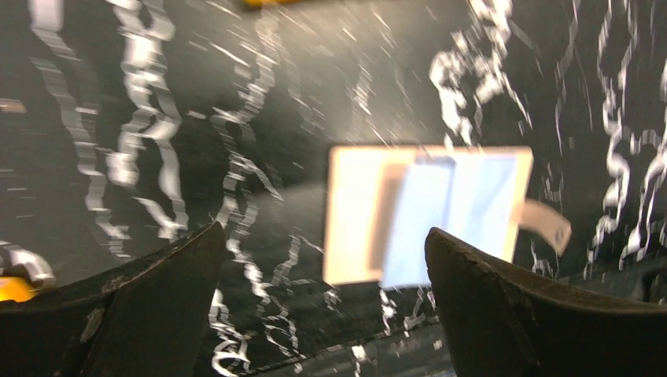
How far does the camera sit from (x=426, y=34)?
21.8 centimetres

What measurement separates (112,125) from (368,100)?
0.518 feet

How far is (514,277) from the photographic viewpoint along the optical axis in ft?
0.287

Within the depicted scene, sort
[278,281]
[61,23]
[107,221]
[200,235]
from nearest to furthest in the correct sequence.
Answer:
[200,235]
[61,23]
[107,221]
[278,281]

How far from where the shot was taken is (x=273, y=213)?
0.778ft

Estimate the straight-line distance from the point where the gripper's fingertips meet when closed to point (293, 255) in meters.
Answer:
0.107

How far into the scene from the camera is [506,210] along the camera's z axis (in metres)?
0.267

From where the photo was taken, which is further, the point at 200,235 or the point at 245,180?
the point at 245,180

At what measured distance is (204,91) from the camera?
0.204 metres

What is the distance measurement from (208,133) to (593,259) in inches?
13.68

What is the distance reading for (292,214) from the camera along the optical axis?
0.787ft

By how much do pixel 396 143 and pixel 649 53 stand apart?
0.673ft

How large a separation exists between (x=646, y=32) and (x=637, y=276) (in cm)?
22.5

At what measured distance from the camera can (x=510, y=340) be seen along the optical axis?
0.079m

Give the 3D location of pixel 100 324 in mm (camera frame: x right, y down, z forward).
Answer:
(-47, 27, 69)

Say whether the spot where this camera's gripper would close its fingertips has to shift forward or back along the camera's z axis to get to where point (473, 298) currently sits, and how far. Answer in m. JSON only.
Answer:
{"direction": "back", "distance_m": 0.051}

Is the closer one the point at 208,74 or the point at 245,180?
the point at 208,74

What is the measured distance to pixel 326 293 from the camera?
0.874ft

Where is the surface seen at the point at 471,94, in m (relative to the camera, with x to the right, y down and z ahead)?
(0.101, -0.068, 0.236)

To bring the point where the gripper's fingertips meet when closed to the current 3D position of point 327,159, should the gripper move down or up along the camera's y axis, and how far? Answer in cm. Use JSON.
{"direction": "up", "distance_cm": 3.9}

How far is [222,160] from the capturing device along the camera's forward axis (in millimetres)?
219

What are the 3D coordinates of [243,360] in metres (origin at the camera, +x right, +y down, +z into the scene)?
(-0.068, 0.137, 0.273)

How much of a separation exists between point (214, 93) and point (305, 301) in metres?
0.165

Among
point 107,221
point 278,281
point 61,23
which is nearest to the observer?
point 61,23

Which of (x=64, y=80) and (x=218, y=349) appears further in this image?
(x=218, y=349)

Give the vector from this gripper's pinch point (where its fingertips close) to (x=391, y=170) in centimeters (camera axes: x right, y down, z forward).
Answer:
(4.7, -3.3, 8.9)

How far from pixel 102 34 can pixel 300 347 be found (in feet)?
0.841
